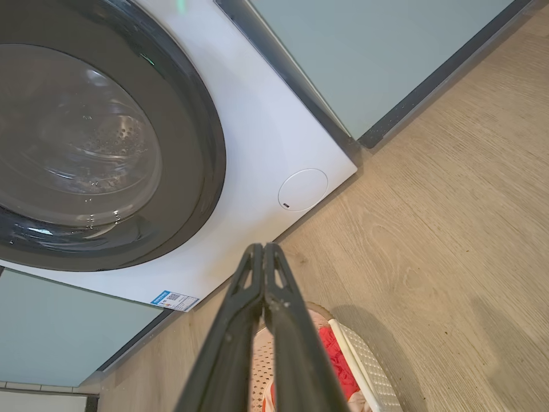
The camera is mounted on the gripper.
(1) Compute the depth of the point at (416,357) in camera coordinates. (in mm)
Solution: It's about 425 mm away.
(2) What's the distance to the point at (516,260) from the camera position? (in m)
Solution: The depth is 0.398 m.
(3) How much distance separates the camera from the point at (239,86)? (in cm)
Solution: I'd say 42.3 cm.
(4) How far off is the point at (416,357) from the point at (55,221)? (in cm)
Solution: My estimate is 63.5 cm.
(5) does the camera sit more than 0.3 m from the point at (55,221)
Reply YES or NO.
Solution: YES
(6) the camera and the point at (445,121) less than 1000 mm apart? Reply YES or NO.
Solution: YES
